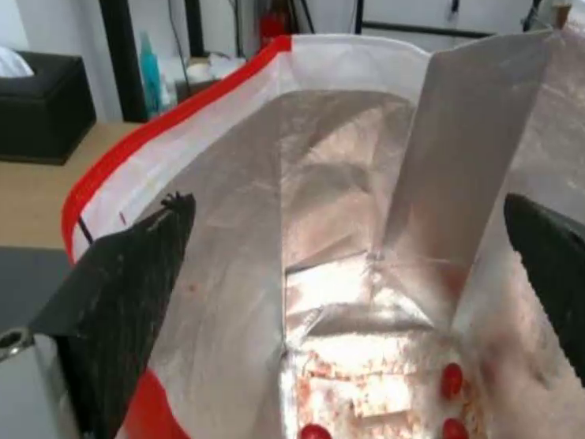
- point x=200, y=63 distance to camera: 1.233 meters
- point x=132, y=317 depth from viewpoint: 0.092 meters
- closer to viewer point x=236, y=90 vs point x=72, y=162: point x=236, y=90
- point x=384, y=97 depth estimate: 0.285 meters
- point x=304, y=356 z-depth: 0.396 meters
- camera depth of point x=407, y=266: 0.386 meters
